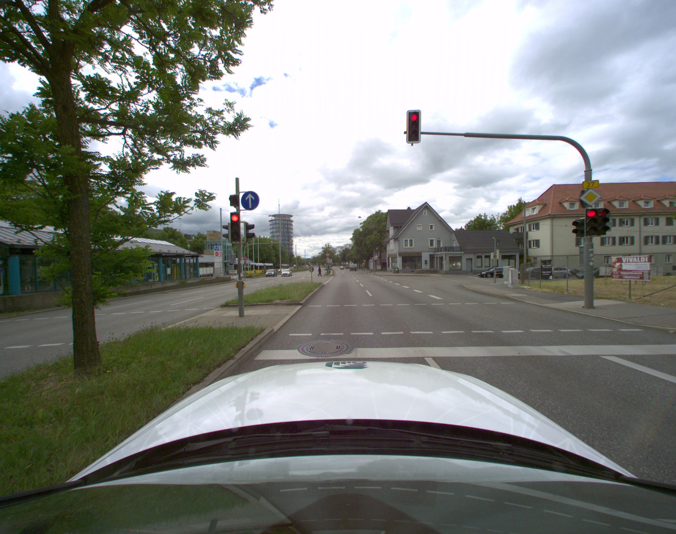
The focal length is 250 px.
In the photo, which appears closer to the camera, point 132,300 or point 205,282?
point 132,300

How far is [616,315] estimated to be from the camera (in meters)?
7.19

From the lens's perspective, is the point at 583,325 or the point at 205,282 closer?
the point at 583,325

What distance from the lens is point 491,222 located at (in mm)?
49178

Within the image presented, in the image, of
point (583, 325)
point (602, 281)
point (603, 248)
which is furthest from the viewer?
point (603, 248)

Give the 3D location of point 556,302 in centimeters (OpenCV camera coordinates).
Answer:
(819, 138, 968)

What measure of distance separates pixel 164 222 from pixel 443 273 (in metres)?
37.4

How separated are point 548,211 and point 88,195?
5201 centimetres

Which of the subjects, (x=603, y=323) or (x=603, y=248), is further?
(x=603, y=248)

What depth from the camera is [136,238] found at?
349 cm

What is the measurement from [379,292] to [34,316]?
15.8 metres

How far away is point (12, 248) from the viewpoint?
11.3 metres

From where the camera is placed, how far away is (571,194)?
42.0 meters

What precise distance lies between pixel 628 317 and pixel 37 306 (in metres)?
23.0

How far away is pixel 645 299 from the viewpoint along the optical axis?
865 centimetres

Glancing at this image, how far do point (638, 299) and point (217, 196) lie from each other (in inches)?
524

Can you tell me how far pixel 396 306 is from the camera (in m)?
9.47

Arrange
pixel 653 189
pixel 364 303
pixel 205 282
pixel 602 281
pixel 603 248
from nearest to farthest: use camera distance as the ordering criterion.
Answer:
pixel 364 303 < pixel 602 281 < pixel 205 282 < pixel 603 248 < pixel 653 189

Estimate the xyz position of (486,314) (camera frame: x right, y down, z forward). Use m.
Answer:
(4.40, 1.48, 7.75)

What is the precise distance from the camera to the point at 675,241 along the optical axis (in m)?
39.5

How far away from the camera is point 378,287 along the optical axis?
17.8m

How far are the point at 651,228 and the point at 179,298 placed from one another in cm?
6337

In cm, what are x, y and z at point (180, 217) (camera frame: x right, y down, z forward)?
(-231, -67, 360)
